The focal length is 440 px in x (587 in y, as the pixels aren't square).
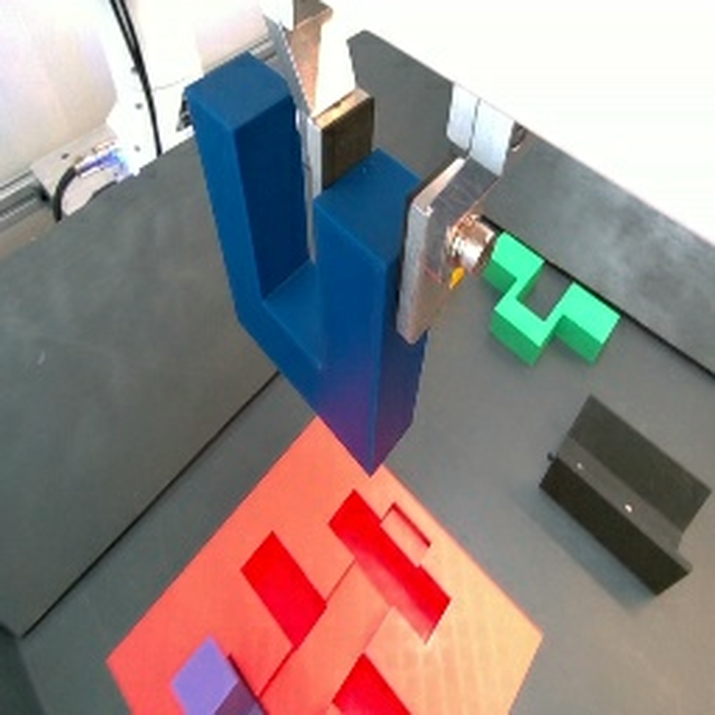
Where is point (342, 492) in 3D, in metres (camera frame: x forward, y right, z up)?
(0.379, -0.006, -0.086)

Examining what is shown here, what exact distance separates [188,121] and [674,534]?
0.64 m

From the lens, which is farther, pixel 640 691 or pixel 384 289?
pixel 640 691

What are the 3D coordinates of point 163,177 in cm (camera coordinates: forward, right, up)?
(42.7, -18.2, 13.5)

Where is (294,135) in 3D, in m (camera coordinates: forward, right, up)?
(0.177, -0.022, 0.069)

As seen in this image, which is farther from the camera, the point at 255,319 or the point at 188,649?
the point at 188,649

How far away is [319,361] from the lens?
0.633 feet

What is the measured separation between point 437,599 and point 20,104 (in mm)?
854

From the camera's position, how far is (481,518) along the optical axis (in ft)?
1.39

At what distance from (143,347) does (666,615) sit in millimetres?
511

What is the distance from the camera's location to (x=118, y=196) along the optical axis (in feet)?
1.33

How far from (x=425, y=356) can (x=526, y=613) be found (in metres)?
0.23

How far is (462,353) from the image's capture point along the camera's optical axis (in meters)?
0.52

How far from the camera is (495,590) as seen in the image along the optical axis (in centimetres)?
34.0

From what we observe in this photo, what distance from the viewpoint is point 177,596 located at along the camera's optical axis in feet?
1.11

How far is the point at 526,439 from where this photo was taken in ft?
1.53

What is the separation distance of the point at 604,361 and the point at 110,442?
54.0cm

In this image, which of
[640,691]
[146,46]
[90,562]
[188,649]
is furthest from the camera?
[146,46]

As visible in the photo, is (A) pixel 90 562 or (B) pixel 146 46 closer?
(A) pixel 90 562

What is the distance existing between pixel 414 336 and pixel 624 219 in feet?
1.74

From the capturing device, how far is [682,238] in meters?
0.51

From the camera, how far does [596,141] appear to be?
69 mm

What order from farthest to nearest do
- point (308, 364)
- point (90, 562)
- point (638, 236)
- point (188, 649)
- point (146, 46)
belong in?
point (638, 236) > point (146, 46) > point (90, 562) > point (188, 649) > point (308, 364)
